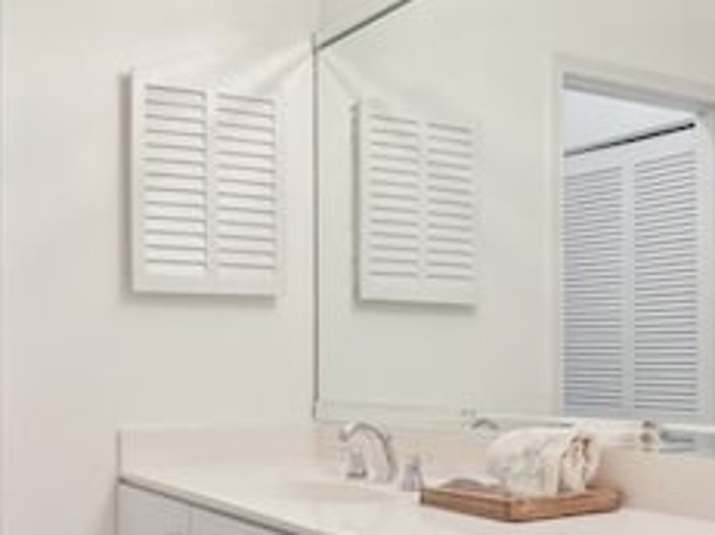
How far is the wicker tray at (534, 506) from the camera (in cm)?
158.7
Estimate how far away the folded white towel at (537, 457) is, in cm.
161.9
